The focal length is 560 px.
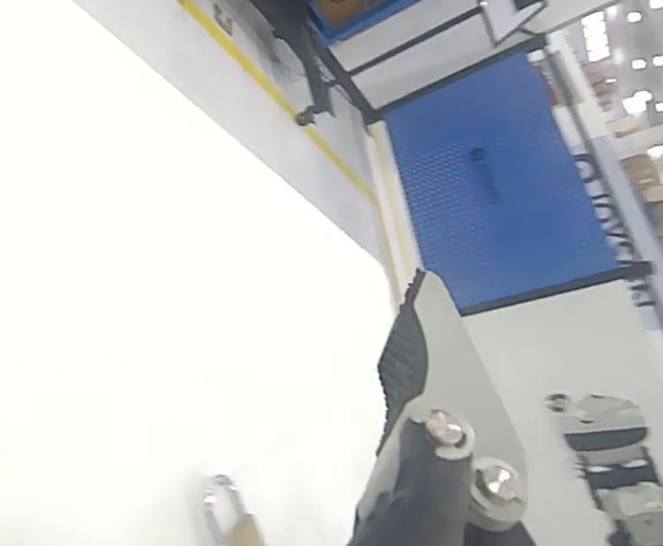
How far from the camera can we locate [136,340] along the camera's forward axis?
0.35m

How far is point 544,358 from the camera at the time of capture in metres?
3.20

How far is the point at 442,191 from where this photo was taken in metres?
3.66

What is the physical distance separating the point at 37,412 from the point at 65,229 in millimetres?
112

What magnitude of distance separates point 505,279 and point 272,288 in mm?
2995

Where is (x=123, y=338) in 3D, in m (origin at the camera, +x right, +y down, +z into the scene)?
(-0.129, 0.042, 0.336)

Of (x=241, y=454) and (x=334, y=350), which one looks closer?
(x=241, y=454)

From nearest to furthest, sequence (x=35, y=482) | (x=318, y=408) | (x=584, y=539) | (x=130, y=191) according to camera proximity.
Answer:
1. (x=35, y=482)
2. (x=130, y=191)
3. (x=318, y=408)
4. (x=584, y=539)

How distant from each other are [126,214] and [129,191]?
21mm

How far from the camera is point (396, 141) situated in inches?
153.41

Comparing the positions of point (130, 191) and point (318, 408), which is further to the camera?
point (318, 408)

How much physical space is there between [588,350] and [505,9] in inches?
67.45

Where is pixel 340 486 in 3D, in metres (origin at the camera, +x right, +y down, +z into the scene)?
(0.009, 0.208, 0.563)

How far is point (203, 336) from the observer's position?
16.47 inches

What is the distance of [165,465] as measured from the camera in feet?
1.13

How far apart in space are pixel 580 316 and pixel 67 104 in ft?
10.43

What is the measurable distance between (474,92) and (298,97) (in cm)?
130.2

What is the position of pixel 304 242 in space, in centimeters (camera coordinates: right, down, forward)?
(-3.0, -3.5, 65.1)

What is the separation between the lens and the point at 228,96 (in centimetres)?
220.9

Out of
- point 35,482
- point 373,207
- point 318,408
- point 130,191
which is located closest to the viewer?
point 35,482

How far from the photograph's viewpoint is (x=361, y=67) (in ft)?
10.80

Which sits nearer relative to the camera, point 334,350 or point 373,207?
point 334,350

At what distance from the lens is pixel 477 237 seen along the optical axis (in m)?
3.50
